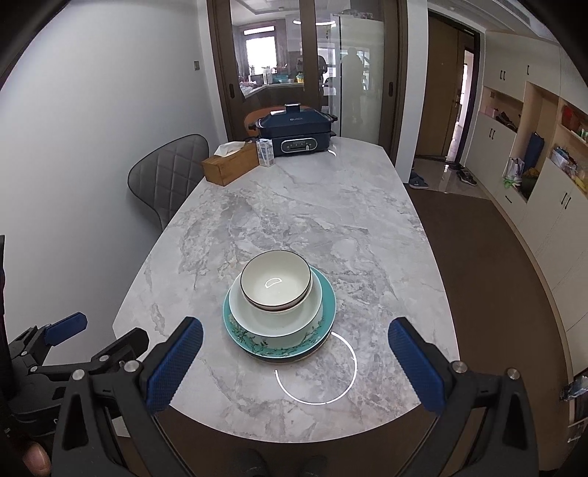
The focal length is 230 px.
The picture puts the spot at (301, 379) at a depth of thirty-four centimetres.
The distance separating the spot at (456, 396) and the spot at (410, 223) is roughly sixty-two centimetres.
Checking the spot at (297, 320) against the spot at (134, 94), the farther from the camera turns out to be the spot at (134, 94).
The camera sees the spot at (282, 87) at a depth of one hundred fifty-seven centimetres.
